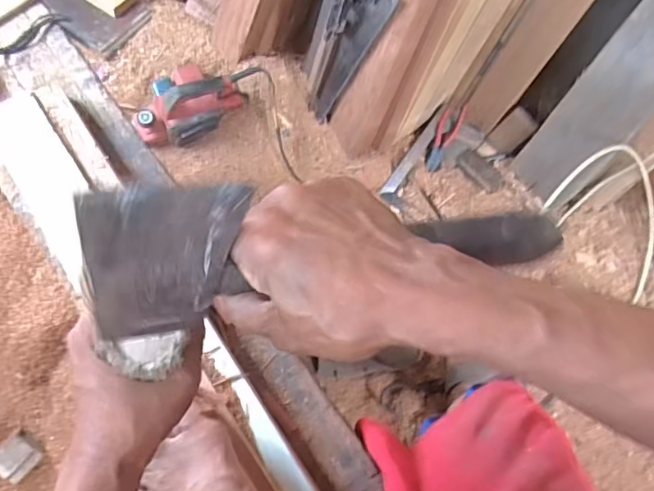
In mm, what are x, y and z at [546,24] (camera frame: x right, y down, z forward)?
(429, -434, 1129)

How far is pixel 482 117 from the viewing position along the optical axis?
1.32m

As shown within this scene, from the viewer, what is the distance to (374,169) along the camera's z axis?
51.16 inches

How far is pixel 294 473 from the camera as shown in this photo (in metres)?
0.56

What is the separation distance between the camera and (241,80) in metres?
1.31

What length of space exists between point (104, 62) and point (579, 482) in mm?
1285

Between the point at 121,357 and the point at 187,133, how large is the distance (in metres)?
1.04

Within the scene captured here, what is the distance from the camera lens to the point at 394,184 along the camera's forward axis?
4.173 feet

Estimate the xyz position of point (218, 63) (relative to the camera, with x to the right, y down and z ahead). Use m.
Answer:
(-0.259, -0.434, 1.335)

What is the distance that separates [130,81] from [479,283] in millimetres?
1255

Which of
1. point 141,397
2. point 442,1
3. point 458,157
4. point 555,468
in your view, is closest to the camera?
point 141,397

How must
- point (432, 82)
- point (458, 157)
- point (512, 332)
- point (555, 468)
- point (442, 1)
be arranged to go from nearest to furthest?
point (512, 332), point (555, 468), point (442, 1), point (432, 82), point (458, 157)

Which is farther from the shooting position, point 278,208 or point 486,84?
point 486,84

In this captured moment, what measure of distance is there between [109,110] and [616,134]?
2.951 ft

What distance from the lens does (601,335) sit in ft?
0.89

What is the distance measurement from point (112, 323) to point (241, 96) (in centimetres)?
112.9

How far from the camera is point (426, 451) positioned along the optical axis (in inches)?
24.54

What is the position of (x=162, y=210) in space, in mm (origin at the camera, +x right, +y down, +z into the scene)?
(-70, -15, 237)

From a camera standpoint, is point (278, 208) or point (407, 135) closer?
point (278, 208)

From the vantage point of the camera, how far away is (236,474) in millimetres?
484

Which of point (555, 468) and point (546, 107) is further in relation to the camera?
point (546, 107)

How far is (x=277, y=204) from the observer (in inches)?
11.22

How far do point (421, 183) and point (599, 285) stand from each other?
0.44 meters
